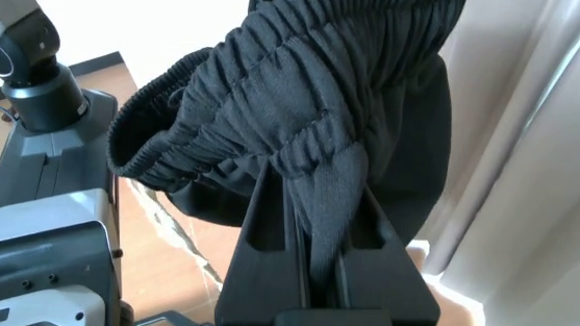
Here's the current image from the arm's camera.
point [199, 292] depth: 1.26m
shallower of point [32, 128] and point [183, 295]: point [32, 128]
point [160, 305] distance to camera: 1.22m
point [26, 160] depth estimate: 0.44m
